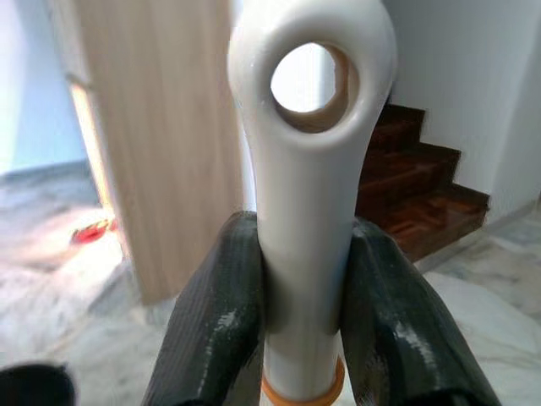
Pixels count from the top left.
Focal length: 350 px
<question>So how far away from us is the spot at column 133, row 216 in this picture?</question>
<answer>~43.3 inches</answer>
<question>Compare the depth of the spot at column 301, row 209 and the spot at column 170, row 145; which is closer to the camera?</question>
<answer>the spot at column 301, row 209</answer>
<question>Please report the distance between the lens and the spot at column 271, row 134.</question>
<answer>~2.4 inches</answer>
